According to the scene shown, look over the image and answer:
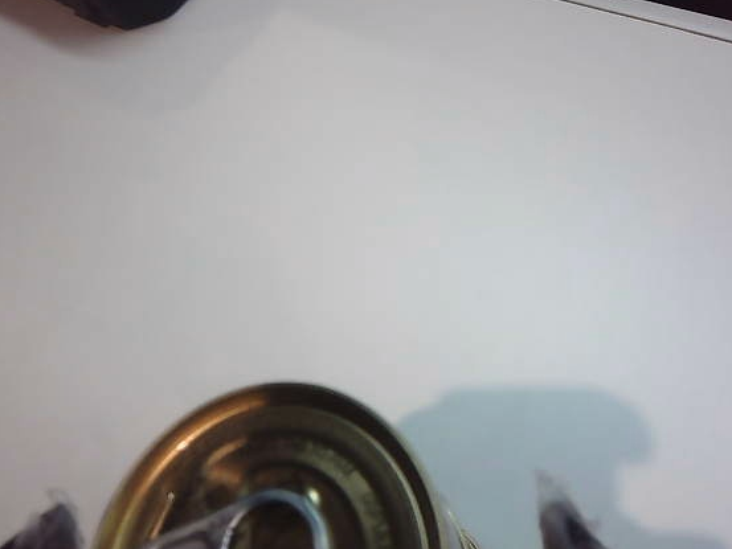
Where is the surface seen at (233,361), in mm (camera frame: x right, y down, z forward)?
(-68, 45, 309)

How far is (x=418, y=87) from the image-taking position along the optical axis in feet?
1.193

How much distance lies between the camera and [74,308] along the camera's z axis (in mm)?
353

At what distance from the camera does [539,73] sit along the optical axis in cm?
34.5

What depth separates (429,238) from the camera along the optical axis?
1.028 feet

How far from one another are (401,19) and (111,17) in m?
0.226

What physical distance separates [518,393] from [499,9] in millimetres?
243

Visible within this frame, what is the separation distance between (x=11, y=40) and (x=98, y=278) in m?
0.285

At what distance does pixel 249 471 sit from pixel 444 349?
19.8 centimetres

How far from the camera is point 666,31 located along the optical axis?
0.335 m

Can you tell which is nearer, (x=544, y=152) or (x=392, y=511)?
(x=392, y=511)

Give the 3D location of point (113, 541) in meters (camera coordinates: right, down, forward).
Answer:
(-0.039, 0.041, 0.092)

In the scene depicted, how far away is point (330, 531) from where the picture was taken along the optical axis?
8.5 cm

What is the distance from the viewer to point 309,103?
382 millimetres

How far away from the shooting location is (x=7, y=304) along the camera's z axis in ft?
1.209

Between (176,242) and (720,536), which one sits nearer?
(720,536)

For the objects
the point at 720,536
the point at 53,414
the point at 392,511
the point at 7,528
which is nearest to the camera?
the point at 392,511

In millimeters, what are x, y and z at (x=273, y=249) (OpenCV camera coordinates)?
(-52, -14, 336)

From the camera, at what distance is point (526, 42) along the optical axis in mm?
358

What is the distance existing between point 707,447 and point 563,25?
0.805 feet

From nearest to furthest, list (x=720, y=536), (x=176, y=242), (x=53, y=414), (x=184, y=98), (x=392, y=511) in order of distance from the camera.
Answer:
(x=392, y=511)
(x=720, y=536)
(x=53, y=414)
(x=176, y=242)
(x=184, y=98)

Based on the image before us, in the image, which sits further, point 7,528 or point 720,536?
point 7,528

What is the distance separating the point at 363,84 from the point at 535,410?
0.225m
